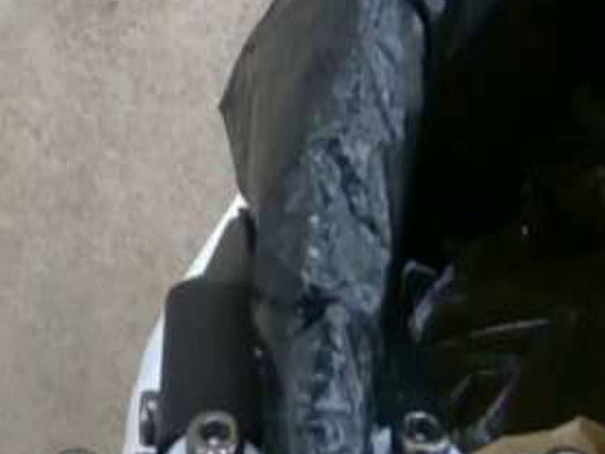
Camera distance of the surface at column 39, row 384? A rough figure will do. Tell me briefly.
About 0.46 m.
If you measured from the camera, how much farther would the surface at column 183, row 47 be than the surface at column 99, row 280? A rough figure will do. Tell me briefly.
0.10 m more distance.
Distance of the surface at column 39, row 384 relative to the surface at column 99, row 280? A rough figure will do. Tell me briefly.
They're about 0.07 m apart.
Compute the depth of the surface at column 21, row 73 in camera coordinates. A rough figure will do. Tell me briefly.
Around 0.54 m.
